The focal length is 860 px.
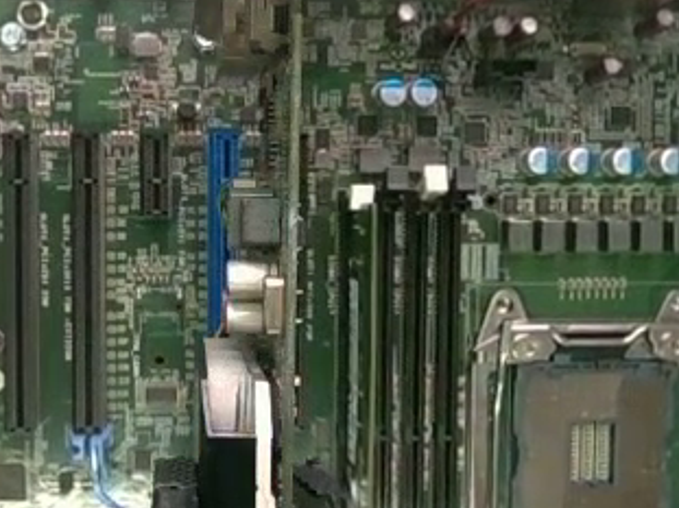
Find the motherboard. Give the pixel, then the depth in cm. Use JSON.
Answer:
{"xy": [553, 59], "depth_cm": 27.6}

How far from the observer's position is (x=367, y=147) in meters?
0.268

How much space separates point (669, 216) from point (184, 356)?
0.158 m

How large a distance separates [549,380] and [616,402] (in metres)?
0.023

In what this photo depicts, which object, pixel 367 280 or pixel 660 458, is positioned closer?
pixel 367 280

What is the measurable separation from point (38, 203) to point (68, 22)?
0.183ft

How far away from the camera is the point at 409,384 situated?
27.4 centimetres

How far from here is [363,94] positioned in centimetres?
26.6

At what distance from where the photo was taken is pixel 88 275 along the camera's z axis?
9.97 inches

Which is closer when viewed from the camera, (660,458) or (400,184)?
(400,184)

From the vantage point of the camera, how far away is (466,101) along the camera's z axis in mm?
272

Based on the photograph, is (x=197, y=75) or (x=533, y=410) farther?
(x=533, y=410)

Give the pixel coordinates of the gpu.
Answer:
[249, 312]

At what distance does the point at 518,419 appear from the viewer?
281 millimetres

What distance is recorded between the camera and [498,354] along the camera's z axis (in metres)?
0.276

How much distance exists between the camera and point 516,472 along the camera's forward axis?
0.927 ft

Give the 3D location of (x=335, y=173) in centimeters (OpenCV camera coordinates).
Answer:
(-0.2, -2.5, 26.7)

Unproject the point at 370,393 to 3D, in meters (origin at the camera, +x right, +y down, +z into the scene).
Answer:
(0.009, 0.043, 0.272)

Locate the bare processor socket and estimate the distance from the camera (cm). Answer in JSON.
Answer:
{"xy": [590, 443], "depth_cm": 28.7}
